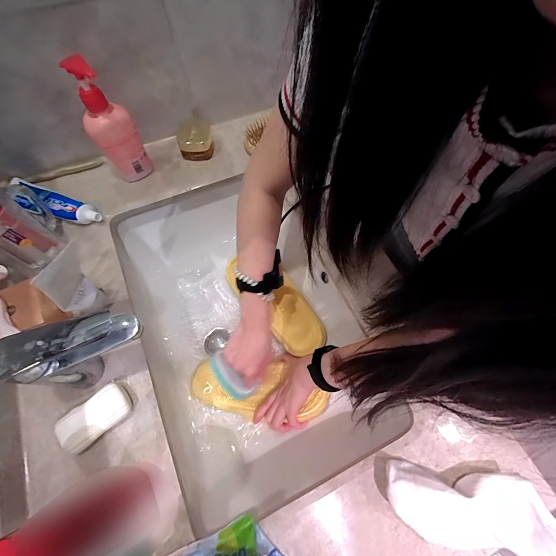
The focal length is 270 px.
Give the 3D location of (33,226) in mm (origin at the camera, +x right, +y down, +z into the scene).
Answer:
(-367, -78, 408)

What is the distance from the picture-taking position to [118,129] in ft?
1.406

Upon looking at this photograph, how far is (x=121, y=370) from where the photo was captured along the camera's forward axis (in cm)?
38.3

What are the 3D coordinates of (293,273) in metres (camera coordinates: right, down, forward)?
(0.033, -0.010, 0.557)

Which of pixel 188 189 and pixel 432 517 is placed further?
pixel 188 189

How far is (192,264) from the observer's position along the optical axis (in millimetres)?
612

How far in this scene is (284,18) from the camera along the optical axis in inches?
18.53

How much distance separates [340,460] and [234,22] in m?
0.709

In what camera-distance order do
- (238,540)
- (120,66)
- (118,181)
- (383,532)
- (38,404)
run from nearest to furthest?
(238,540)
(383,532)
(38,404)
(120,66)
(118,181)

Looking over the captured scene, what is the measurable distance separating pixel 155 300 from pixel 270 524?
0.432 m

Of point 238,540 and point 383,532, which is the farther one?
point 383,532

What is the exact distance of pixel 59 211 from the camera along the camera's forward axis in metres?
0.468

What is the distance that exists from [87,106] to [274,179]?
31.8 cm

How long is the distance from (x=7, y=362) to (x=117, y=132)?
355mm

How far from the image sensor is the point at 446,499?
0.986ft

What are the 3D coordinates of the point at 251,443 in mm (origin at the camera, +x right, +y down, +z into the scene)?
(-45, 283, 466)

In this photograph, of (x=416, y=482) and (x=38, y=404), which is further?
(x=38, y=404)

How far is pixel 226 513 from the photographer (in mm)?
384

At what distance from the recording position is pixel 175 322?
57.3 cm

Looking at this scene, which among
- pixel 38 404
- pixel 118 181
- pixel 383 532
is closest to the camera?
pixel 383 532

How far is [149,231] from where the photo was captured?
0.560 meters

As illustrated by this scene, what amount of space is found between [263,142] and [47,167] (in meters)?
0.478

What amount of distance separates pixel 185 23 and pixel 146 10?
0.055m
